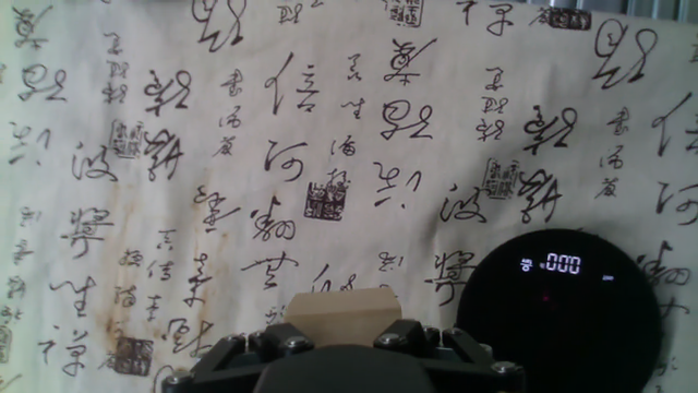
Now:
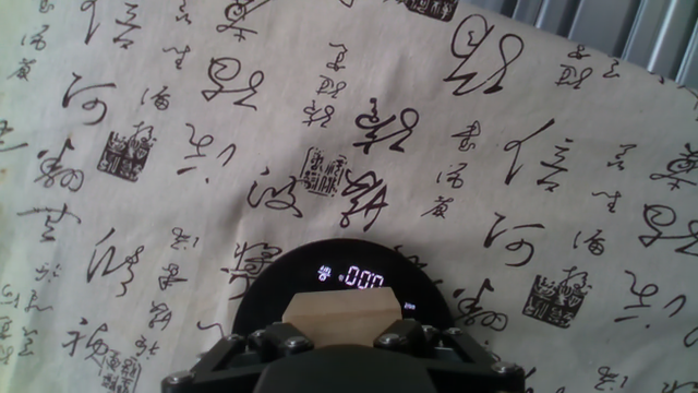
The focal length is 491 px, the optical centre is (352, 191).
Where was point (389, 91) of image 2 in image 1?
[548, 96]
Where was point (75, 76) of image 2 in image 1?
[272, 143]
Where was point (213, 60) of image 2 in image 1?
[385, 105]
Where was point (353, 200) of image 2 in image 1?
[529, 197]
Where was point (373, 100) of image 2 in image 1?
[536, 107]
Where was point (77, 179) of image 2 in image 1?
[290, 228]
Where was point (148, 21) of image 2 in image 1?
[325, 85]
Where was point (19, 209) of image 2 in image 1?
[242, 265]
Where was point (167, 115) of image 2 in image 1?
[355, 158]
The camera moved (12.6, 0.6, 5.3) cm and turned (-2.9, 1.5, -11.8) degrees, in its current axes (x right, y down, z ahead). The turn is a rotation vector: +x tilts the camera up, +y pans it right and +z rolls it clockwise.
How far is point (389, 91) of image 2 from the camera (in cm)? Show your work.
Same point in image 1: (548, 96)
Lens distortion: small
With the camera's turn undone = (548, 96) rotated by (2.9, -1.5, 11.8) degrees = (553, 112)
Parallax in x = 553 - 389 = 164 px
Pixels from centre = 553 - 352 = 201 px
Depth = (focal length · move right - pixels from centre · move ahead) / parallax = (491 · 12.6 - 201 · 5.3) / 164 = (6186.6 - 1065.3) / 164 = 5121.3 / 164 = 31.2 cm
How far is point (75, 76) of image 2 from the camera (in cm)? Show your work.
Same point in image 1: (272, 143)
Lens distortion: small
With the camera's turn undone = (272, 143) rotated by (2.9, -1.5, 11.8) degrees = (272, 101)
Parallax in x = 272 - 75 = 197 px
Pixels from centre = 272 - 352 = -80 px
Depth = (focal length · move right - pixels from centre · move ahead) / parallax = (491 · 12.6 - (-80) · 5.3) / 197 = (6186.6 - (-424)) / 197 = 6610.6 / 197 = 33.6 cm
